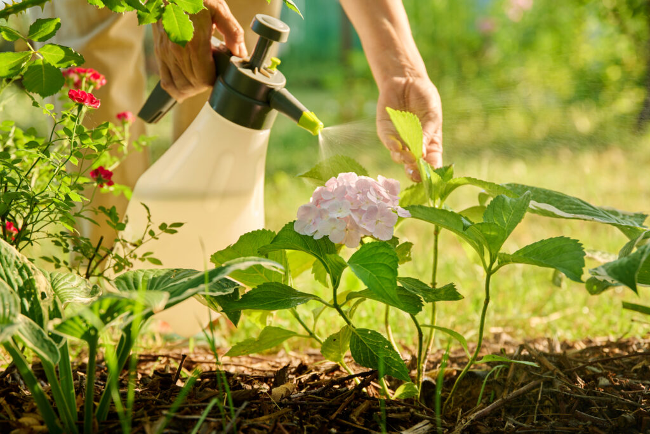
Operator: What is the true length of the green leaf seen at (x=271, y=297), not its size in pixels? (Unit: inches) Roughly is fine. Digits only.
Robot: 3
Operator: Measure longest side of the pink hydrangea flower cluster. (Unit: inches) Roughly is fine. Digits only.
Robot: 4
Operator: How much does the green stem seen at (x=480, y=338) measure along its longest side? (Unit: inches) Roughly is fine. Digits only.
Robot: 6
